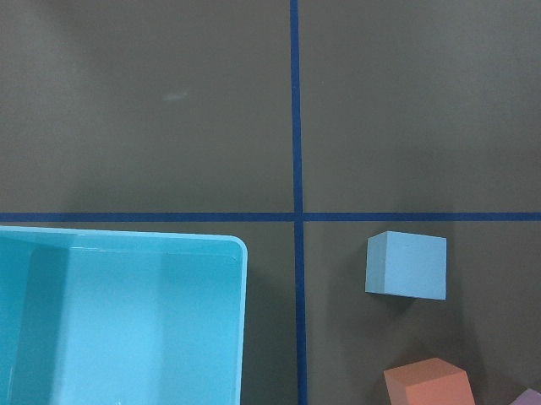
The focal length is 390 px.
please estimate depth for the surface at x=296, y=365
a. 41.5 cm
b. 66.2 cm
a
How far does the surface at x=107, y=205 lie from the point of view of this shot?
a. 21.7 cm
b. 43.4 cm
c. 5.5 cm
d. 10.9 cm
b
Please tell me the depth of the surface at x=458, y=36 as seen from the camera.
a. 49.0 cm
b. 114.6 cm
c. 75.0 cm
a
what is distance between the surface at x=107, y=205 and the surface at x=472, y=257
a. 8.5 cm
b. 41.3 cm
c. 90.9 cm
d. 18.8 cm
b
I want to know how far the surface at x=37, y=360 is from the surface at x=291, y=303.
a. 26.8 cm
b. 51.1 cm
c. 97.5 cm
a
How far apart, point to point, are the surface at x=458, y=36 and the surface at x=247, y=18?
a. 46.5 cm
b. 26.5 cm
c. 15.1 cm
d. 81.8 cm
b
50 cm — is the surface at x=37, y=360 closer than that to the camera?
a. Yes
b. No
a
